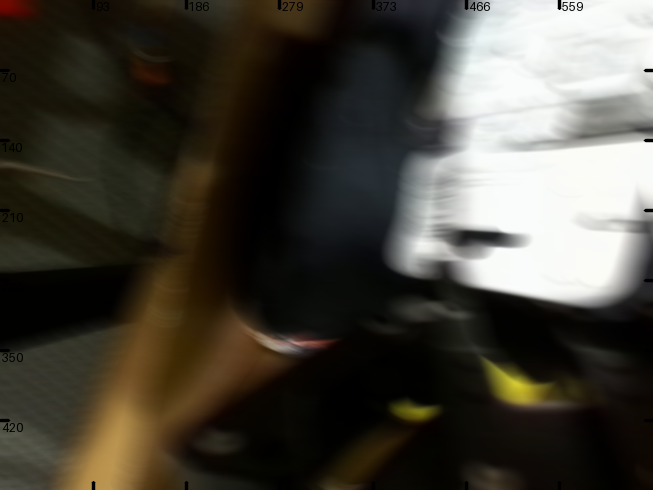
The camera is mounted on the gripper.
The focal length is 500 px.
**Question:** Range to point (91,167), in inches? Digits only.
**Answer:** 44

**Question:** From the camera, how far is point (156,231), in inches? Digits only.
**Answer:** 42

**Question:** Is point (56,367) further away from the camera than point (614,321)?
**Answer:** yep

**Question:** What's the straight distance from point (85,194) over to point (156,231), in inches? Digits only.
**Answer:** 7

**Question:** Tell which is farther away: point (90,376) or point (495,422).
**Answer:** point (90,376)

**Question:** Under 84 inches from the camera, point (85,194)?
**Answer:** yep

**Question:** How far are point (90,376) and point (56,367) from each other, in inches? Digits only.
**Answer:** 3

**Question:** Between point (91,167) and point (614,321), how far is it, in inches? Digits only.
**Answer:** 45

